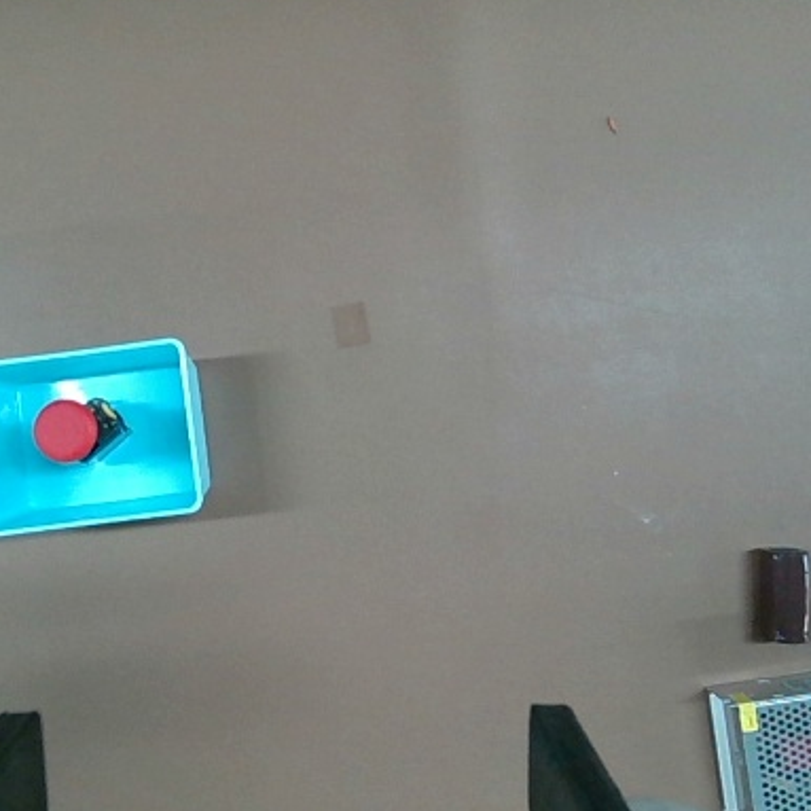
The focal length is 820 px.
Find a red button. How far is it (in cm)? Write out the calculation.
Location: (66, 424)
Endpoints: (34, 431), (98, 431)
Size in the image = 98 - 34 = 64 px
True size: about 3.8 cm
Distance from the camera = focal length * true size / size in the image = 820 * 3.8 / 64 = 48.7 cm
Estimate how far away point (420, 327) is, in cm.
57.1
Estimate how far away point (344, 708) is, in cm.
56.8
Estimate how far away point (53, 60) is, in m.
0.577
